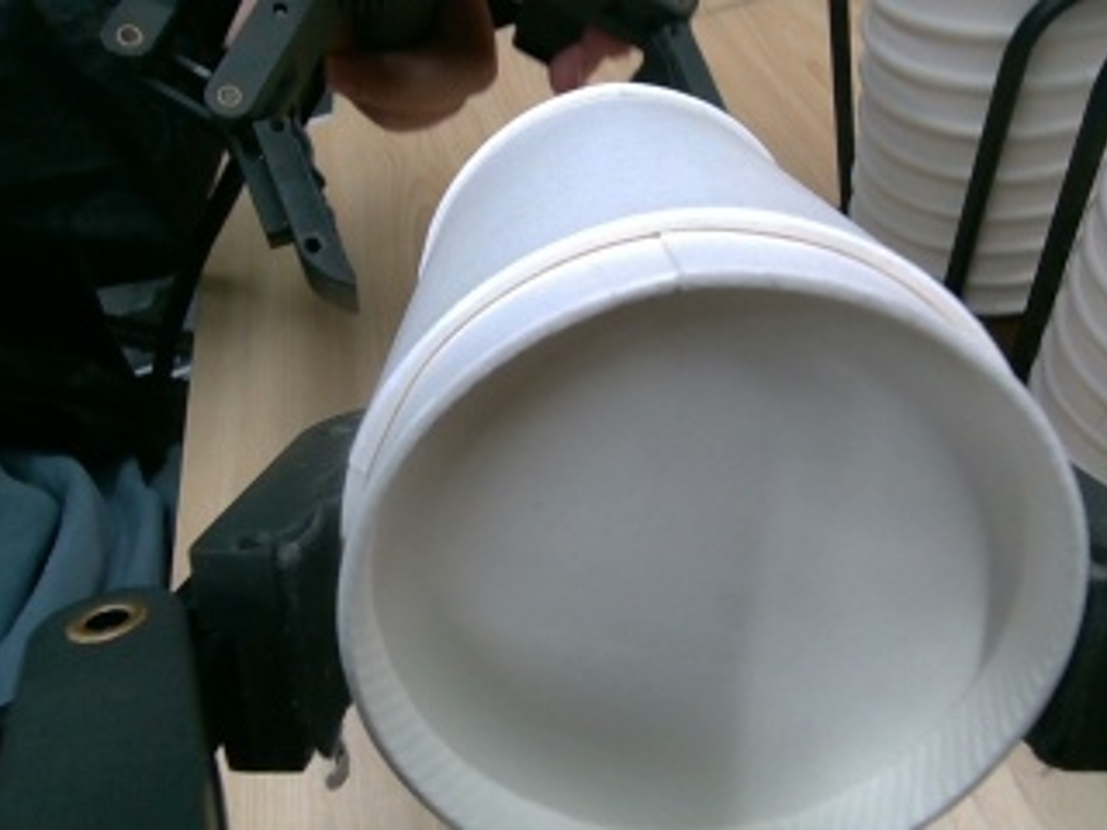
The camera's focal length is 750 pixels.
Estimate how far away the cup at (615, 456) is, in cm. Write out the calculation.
True size ≈ 6.0 cm
Edges: (351, 456), (1063, 456)
Size in pixels = 1063 − 351 = 712 px
Depth = focal length × true size ÷ size in pixels = 750 × 6.0 ÷ 712 = 6.3 cm
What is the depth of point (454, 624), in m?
0.069
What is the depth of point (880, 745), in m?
0.075
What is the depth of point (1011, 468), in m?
0.064
